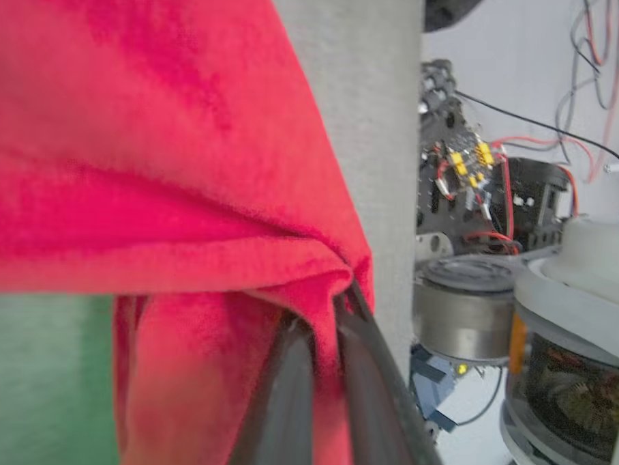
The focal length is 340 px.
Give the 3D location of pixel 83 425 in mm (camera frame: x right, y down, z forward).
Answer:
(-74, 63, 112)

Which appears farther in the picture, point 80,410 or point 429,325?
point 429,325

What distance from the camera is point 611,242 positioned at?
0.746 ft

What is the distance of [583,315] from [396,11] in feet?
0.759

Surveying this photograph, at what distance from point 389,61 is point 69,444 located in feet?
0.706

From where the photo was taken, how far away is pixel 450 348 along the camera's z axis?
0.301m

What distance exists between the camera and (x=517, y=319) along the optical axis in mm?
286

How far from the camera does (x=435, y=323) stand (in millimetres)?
304

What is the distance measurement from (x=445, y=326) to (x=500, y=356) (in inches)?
2.20

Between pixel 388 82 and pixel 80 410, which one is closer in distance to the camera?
pixel 80 410

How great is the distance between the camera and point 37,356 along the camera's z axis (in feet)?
0.332

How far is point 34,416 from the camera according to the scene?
104 mm

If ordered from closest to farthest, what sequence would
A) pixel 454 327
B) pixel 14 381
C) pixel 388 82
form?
1. pixel 14 381
2. pixel 388 82
3. pixel 454 327

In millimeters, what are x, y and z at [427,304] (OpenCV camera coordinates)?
(107, 66, 305)

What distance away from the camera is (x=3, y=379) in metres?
0.097

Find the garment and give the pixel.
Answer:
(97, 153)

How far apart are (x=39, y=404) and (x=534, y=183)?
24.59 inches

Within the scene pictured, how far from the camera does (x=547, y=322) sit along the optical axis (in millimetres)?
246
